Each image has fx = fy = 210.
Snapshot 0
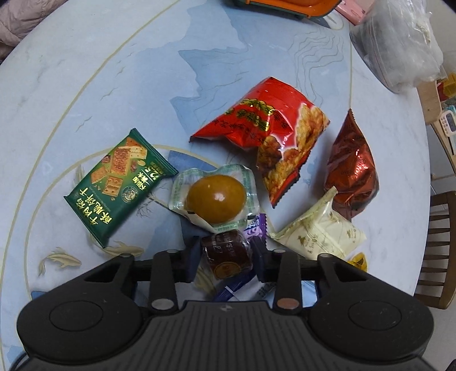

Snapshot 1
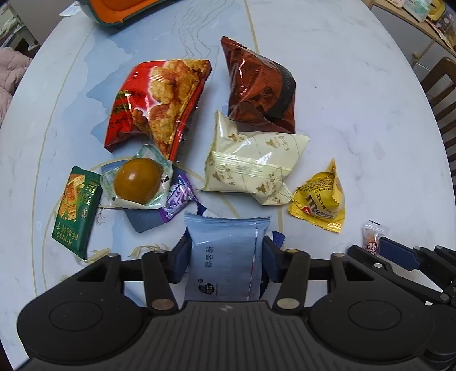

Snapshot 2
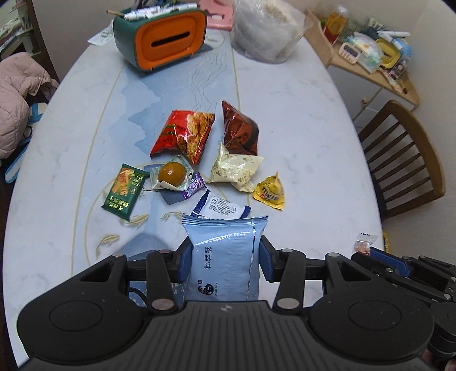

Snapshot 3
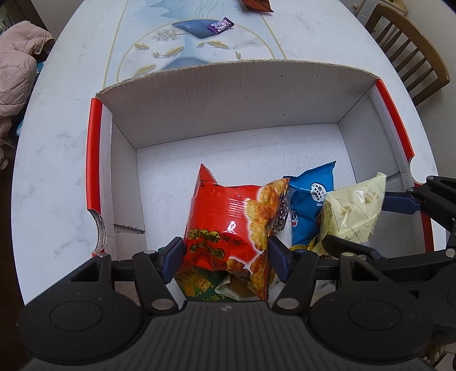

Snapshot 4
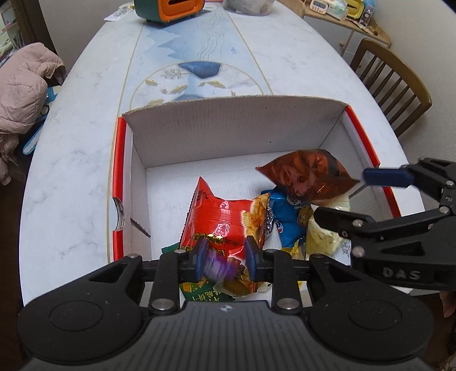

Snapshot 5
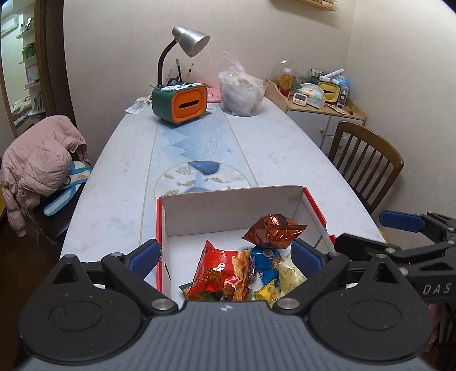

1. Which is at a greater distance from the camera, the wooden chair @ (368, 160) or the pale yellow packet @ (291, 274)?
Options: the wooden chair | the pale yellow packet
the wooden chair
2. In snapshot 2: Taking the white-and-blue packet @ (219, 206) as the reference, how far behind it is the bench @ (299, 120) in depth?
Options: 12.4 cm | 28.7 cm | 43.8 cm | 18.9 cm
12.4 cm
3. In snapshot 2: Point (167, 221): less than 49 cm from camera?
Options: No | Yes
Yes
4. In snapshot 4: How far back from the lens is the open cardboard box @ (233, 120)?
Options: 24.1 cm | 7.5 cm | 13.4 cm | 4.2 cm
24.1 cm
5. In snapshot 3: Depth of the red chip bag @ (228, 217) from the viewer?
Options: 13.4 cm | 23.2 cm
13.4 cm
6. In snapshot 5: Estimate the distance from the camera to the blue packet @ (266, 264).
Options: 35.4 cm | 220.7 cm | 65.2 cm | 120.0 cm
35.4 cm
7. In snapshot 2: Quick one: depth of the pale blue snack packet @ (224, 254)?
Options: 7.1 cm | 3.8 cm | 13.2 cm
13.2 cm
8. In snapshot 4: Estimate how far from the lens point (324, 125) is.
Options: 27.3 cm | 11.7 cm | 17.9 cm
27.3 cm
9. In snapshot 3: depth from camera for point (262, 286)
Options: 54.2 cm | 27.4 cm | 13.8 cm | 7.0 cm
13.8 cm
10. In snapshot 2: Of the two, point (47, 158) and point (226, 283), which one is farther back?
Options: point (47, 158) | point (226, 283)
point (47, 158)
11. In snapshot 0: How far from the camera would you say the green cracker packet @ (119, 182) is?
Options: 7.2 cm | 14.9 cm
14.9 cm
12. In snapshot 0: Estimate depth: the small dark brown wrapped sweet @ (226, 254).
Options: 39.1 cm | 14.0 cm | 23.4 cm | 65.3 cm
14.0 cm
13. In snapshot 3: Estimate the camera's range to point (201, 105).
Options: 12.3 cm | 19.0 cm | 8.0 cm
19.0 cm
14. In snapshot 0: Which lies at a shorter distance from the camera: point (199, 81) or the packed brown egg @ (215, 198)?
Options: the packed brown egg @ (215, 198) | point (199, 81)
the packed brown egg @ (215, 198)
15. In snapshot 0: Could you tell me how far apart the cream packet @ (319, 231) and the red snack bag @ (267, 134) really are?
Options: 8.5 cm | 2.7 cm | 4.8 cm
8.5 cm
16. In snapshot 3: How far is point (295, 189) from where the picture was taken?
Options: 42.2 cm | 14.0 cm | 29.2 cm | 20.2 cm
20.2 cm
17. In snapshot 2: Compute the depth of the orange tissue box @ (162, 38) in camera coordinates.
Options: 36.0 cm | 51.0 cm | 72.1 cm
36.0 cm
